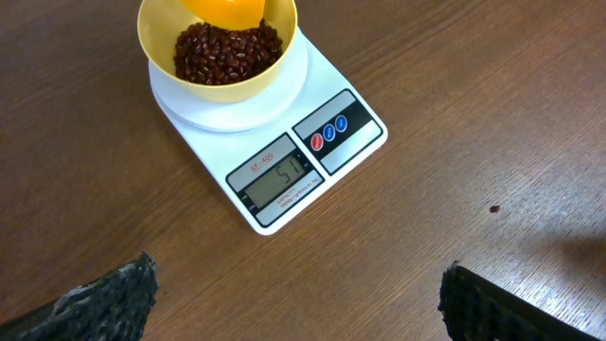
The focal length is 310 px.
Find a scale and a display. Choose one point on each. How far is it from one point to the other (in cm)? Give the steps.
Scale: pixel (278, 143), depth ≈ 27.2 cm
Display: pixel (287, 171), depth ≈ 27.0 cm
Offset in the image plane ≈ 2.6 cm
Depth offset = 27.2 − 27.0 = 0.2 cm
Straight-line distance = √(offset in the image plane² + depth offset²) = √(2.6² + 0.2²) = 2.6 cm
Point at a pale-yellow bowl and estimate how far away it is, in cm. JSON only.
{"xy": [165, 19], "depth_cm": 25.1}
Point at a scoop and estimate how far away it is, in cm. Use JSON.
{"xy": [234, 14], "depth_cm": 23.1}
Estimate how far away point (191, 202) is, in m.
0.276
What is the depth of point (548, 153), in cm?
30.7
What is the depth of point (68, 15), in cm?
32.7
